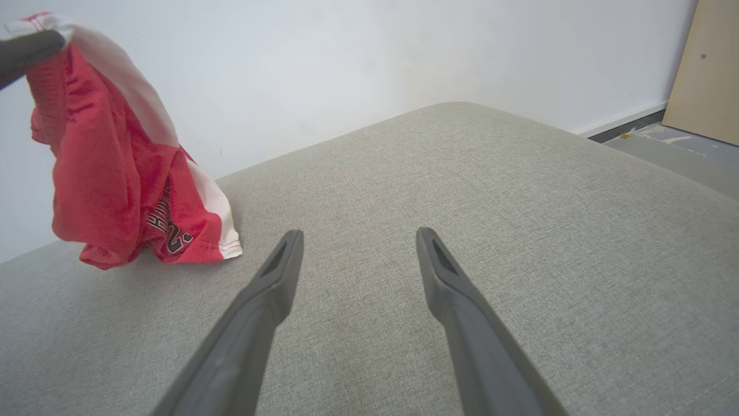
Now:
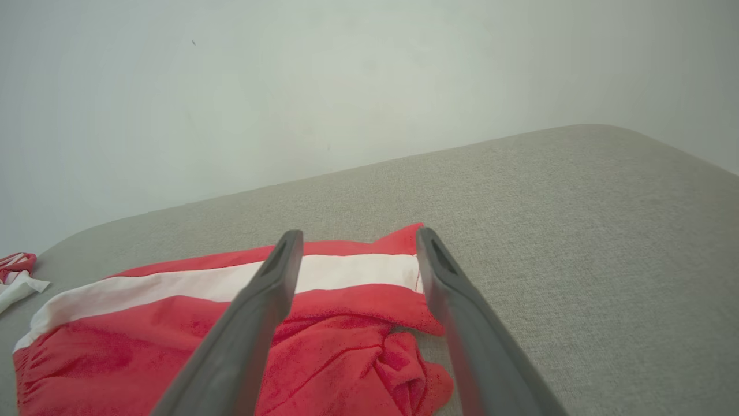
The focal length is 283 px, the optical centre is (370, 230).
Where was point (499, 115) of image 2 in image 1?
[374, 105]
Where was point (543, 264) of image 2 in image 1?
[380, 210]
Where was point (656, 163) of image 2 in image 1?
[478, 124]
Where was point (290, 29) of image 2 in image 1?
[152, 39]
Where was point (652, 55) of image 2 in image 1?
[487, 40]
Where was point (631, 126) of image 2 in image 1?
[485, 102]
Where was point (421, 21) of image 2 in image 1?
[284, 24]
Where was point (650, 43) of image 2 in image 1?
[484, 31]
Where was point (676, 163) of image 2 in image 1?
[494, 121]
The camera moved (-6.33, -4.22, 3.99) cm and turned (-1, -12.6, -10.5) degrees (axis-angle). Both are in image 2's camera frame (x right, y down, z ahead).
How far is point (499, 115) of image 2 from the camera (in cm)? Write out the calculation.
Match in image 1: (374, 105)
Lens distortion: small
Without the rotation = (374, 105) rotated by (1, 12.6, 10.5) degrees = (462, 103)
Shift in x = 462 - 499 = -37 px
Pixels from centre = 462 - 370 = 92 px
Depth = (focal length · move right - pixels from centre · move ahead) / shift = (283 · (-6.33) - 92 · 3.99) / (-37) = (-1791.39 - 367.08) / (-37) = -2158.47 / (-37) = 58.3 cm
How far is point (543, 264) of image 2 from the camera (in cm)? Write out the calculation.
Match in image 1: (380, 210)
Lens distortion: small
Without the rotation = (380, 210) rotated by (1, 12.6, 10.5) degrees = (448, 212)
Shift in x = 448 - 543 = -95 px
Pixels from centre = 448 - 370 = 78 px
Depth = (focal length · move right - pixels from centre · move ahead) / shift = (283 · (-6.33) - 78 · 3.99) / (-95) = (-1791.39 - 311.22) / (-95) = -2102.61 / (-95) = 22.1 cm
